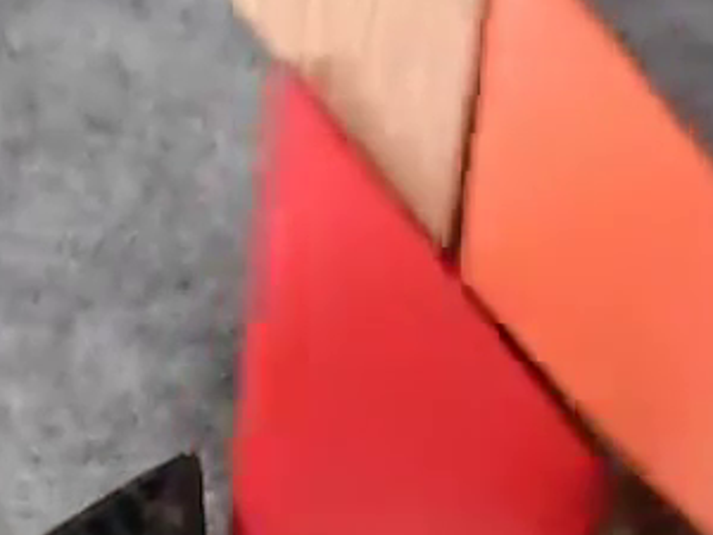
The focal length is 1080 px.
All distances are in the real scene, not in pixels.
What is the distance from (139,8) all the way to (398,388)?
0.155ft

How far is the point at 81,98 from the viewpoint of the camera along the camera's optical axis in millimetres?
110

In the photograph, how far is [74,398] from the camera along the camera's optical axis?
122 mm

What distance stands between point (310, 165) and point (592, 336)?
0.036 m

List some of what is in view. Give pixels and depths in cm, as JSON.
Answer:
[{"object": "orange parallelogram", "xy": [628, 253], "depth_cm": 11.3}, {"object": "wood-coloured triangle", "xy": [402, 17], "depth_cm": 10.3}]

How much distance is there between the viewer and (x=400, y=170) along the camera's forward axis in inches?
4.29

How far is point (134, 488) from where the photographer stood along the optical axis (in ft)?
0.376

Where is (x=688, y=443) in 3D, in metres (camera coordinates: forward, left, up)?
(0.122, -0.036, -0.019)

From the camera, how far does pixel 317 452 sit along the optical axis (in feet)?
0.382

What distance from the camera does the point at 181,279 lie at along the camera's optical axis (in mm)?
118

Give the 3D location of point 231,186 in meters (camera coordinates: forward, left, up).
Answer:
(0.114, 0.013, 0.009)

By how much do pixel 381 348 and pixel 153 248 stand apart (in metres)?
0.027

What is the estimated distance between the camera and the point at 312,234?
10.8cm

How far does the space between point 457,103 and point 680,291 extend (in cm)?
3.1

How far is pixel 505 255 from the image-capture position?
112mm
